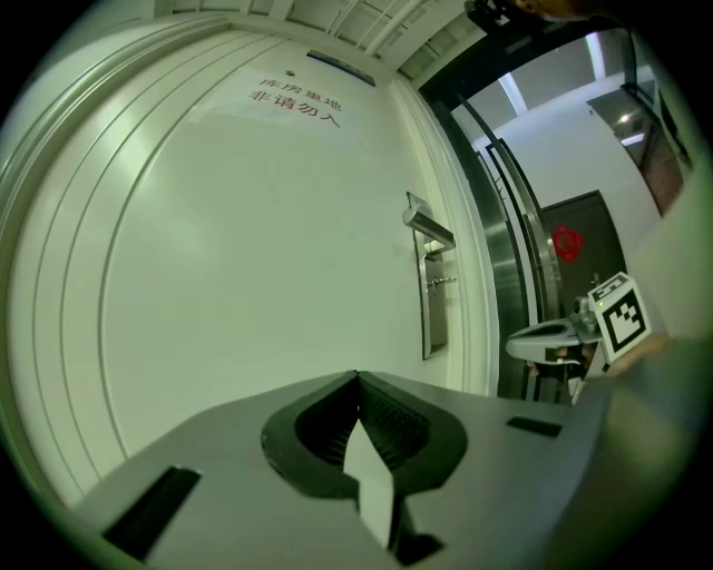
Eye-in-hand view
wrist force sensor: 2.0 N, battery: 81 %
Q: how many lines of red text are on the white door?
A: two lines
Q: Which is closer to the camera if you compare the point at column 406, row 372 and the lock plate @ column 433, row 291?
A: The point at column 406, row 372
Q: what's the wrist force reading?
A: 2.0 N
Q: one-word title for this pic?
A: Doorway
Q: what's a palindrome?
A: It's a word or phrase that reads the same forwards and backwards.
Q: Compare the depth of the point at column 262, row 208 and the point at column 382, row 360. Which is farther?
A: The point at column 382, row 360
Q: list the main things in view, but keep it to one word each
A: door, handle, key, gripper, marker
